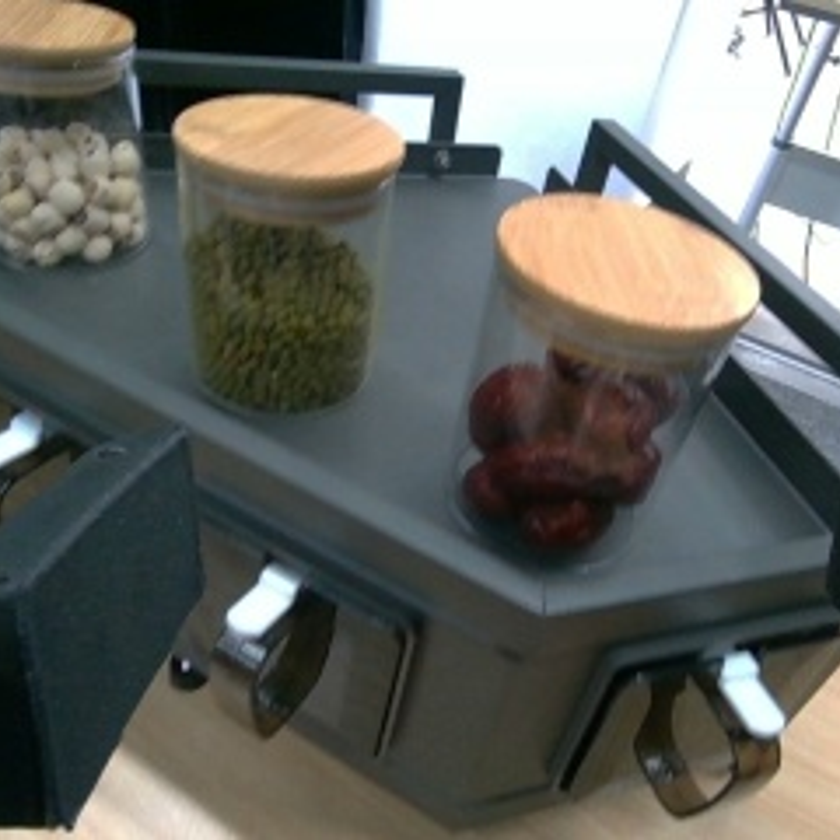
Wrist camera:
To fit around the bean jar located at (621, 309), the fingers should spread 58 mm.
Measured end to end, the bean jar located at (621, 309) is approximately 104 mm.
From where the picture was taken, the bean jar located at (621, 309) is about 167 mm away.
